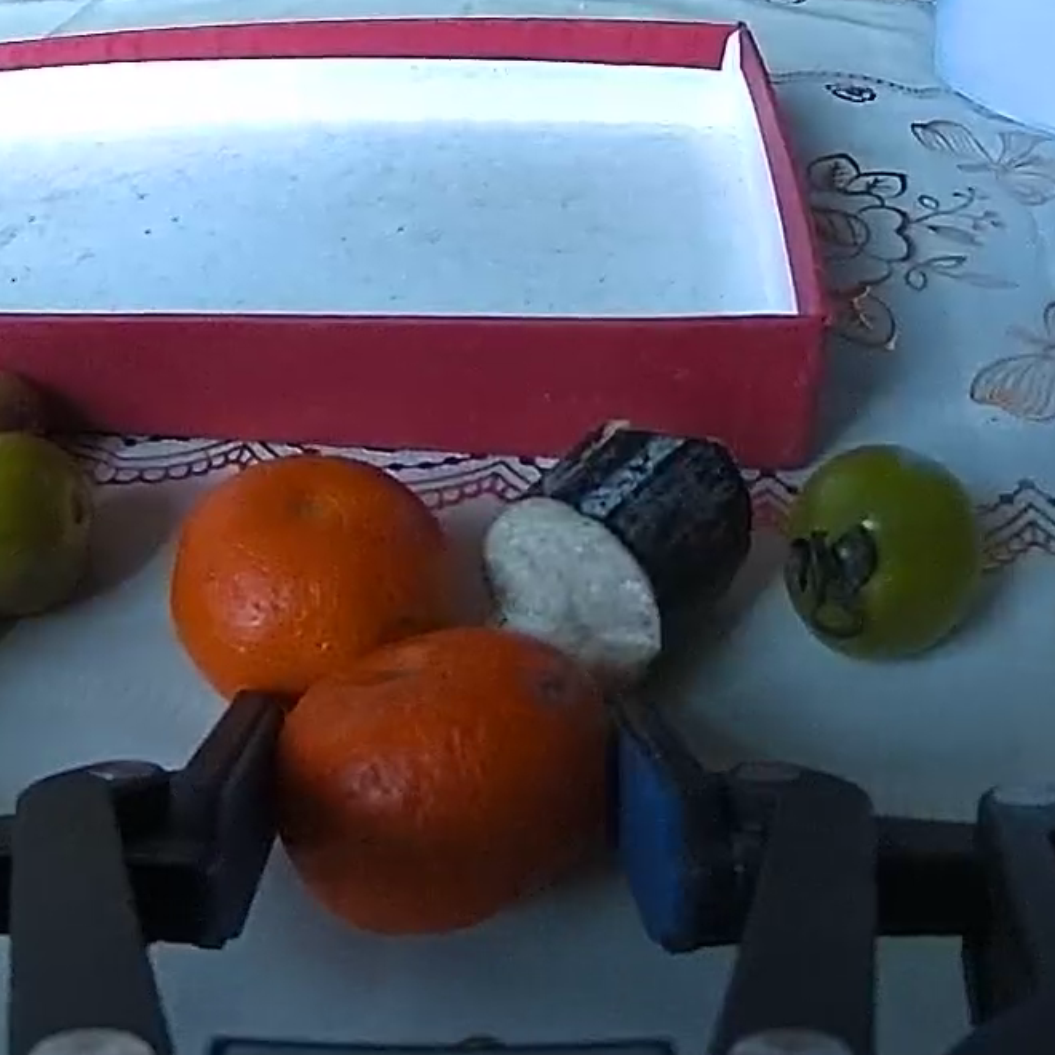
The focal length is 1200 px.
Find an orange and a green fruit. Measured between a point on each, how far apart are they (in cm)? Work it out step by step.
Orange: at (445, 776), depth ~ 11.7 cm
Green fruit: at (879, 523), depth ~ 16.9 cm
Gap across the image ~ 6.8 cm
Depth gap = 16.9 - 11.7 = 5.2 cm
Straight-line distance = sqrt(gap across the image**2 + depth gap**2) = sqrt(6.8**2 + 5.2**2) = 8.6 cm
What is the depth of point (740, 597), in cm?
19.5
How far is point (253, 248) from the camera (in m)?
0.311
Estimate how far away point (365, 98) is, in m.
0.382
